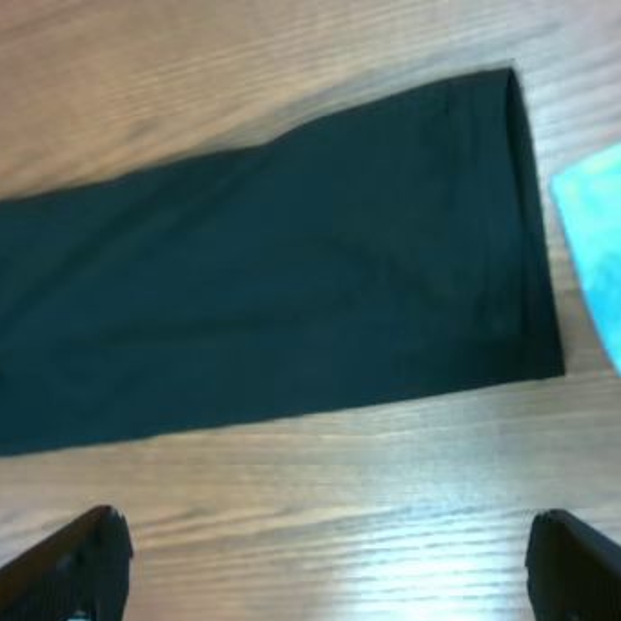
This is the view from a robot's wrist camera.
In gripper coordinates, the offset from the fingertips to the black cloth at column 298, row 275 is 2.1 cm left, 6.1 cm down and 29.5 cm forward.
